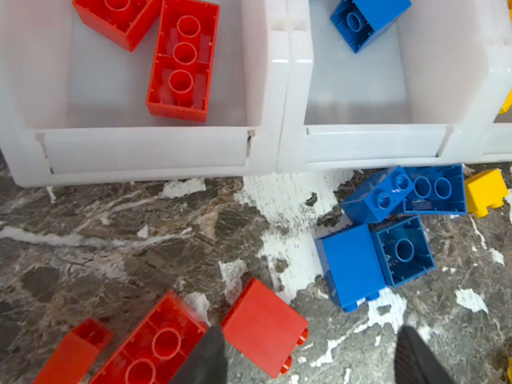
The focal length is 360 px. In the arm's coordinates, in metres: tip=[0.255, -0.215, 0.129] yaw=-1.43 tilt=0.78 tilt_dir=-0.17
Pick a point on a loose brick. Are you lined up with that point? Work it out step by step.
Loose brick: pixel (264, 324)
Spot straight below the gripper: (247, 296)
Gap right in the picture ≈ 0.010 m
Gap up in the picture ≈ -0.014 m
Picture right, in the arm's axes = (cos(yaw), sin(yaw)) = (cos(-1.43), sin(-1.43)) = (0.140, -0.990)
Picture up, in the arm's axes = (-sin(yaw), cos(yaw)) = (0.990, 0.140)
Move = gap right × picture right + gap up × picture up = 0.010 × (0.140, -0.990) + (-0.014) × (0.990, 0.140) = (-0.012, -0.012) m
Goal = tip + move = (0.255, -0.215) + (-0.012, -0.012) = (0.243, -0.227) m
Length of the move = √((-0.012)² + (-0.012)²) = 0.017 m
Lined up (within 0.02 m)? 0.017 < 0.02, so yes
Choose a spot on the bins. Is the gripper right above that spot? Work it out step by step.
Bins: pixel (144, 156)
Spot straight below the gripper: (247, 296)
Gap right in the picture ≈ -0.056 m
Gap up in the picture ≈ 0.064 m
Picture right, in the arm's axes = (cos(yaw), sin(yaw)) = (cos(-1.43), sin(-1.43)) = (0.140, -0.990)
Picture up, in the arm's axes = (-sin(yaw), cos(yaw)) = (0.990, 0.140)
Move = gap right × picture right + gap up × picture up = -0.056 × (0.140, -0.990) + 0.064 × (0.990, 0.140) = (0.056, 0.064) m
Goal = tip + move = (0.255, -0.215) + (0.056, 0.064) = (0.311, -0.151) m
Length of the move = √(0.056² + 0.064²) = 0.085 m
Lined up (within 0.02 m)? 0.085 ≥ 0.02, so no
